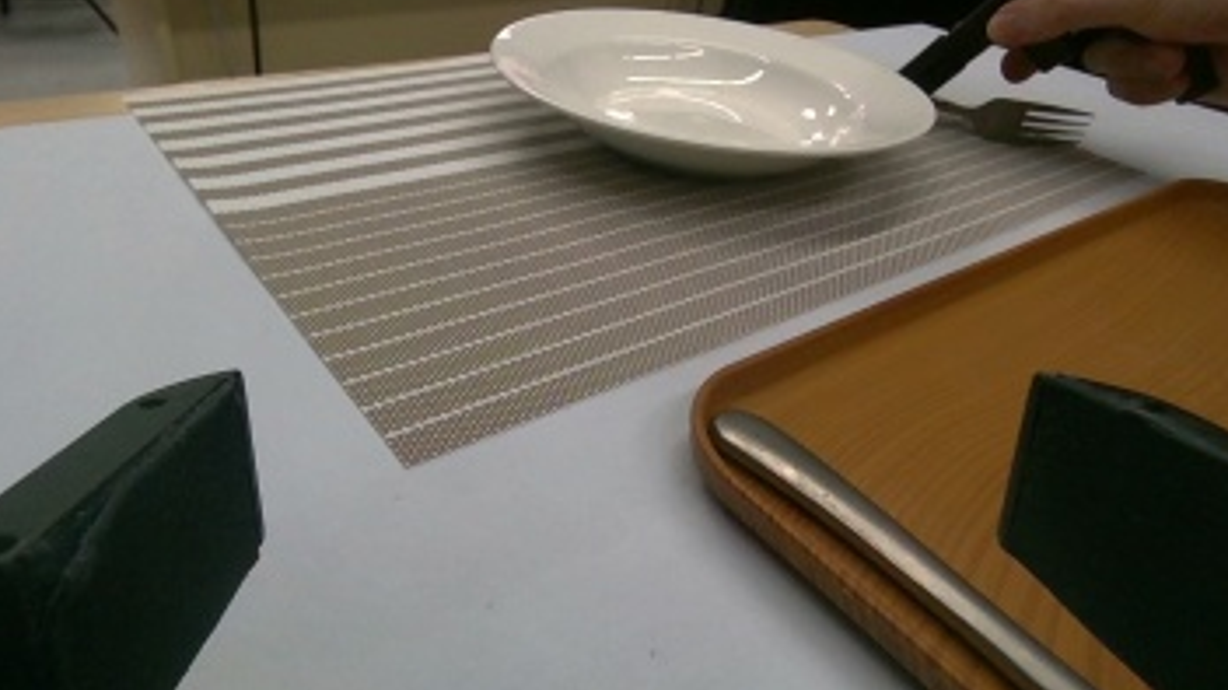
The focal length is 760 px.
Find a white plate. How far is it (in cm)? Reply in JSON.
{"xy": [722, 96], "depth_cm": 42.7}
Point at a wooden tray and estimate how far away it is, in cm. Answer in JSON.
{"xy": [1138, 302], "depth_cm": 28.9}
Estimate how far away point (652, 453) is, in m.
0.204
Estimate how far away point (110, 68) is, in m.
2.346
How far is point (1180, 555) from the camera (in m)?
0.073
